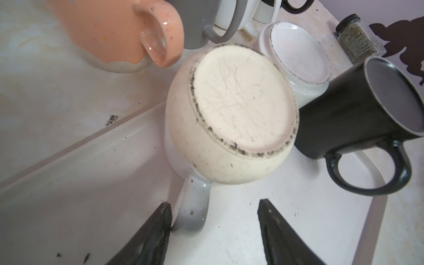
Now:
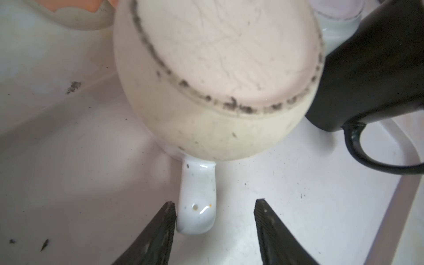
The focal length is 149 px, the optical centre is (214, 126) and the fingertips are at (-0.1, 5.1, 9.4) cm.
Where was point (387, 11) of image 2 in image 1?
[348, 77]
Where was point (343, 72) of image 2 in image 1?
[322, 115]
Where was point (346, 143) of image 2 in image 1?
[328, 170]
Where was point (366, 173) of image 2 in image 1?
[345, 195]
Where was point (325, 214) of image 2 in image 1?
[315, 230]
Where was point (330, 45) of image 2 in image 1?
[307, 99]
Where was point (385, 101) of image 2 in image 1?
[352, 139]
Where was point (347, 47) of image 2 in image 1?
[322, 99]
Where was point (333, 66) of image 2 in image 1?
[314, 110]
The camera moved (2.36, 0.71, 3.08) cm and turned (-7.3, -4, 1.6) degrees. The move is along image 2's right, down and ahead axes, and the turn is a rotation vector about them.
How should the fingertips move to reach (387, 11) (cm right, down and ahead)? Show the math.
Same point in image 1: (348, 77)
Lens distortion: small
Corrected for the turn = (348, 77) rotated by (7.3, 4, -1.6) degrees = (375, 46)
Parallax in y = 46 - 11 = 35 px
Pixels from centre = 46 - 126 = -80 px
Depth = (focal length * move down - pixels from centre * move ahead) / parallax = (149 * 0.71 - (-80) * 3.08) / 35 = (105.79 - (-246.4)) / 35 = 352.19 / 35 = 10.1 cm
Right of the camera: about 11.9 cm
Down from the camera: about -7.4 cm
Offset = (right, down, depth) - fingertips = (11.9, -7.4, 10.1) - (-0.1, 5.1, 9.4) = (12.0, -12.5, 0.7) cm
If I closed now, would that point be between the fingertips? no
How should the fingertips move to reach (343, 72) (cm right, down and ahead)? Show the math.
Same point in image 1: (322, 115)
Lens distortion: small, but non-square pixels can throw off triangulation
Depth by eye: about 12.3 cm
Right of the camera: about 10.7 cm
Down from the camera: about -4.2 cm
Offset = (right, down, depth) - fingertips = (10.7, -4.2, 12.3) - (-0.1, 5.1, 9.4) = (10.8, -9.3, 2.9) cm
If I closed now, would that point be between the fingertips? no
